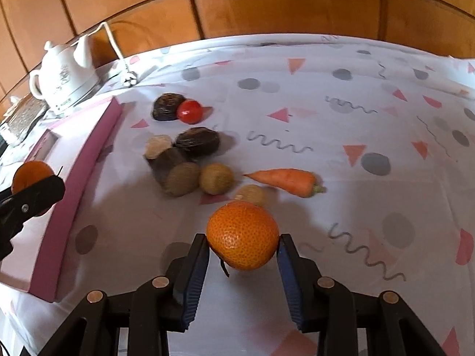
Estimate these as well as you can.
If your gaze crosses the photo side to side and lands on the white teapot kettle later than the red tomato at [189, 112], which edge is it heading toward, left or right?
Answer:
left
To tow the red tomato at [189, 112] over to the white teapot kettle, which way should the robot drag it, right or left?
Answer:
left
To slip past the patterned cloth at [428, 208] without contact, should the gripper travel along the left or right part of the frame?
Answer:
left
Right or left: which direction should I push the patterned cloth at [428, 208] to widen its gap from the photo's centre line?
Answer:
right
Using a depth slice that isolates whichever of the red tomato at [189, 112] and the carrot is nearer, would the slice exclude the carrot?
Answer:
no
